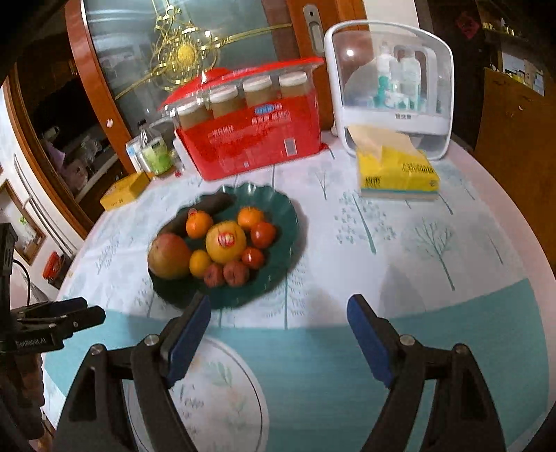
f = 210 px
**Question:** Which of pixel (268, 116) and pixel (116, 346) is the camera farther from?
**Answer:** pixel (268, 116)

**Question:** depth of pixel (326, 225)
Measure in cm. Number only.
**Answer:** 30.5

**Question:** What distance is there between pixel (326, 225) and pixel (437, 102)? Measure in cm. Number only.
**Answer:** 35.3

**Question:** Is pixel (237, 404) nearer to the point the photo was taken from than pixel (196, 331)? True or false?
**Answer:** false

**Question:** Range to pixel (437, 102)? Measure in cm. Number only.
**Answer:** 26.4

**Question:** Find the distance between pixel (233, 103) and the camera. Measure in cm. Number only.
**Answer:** 33.0

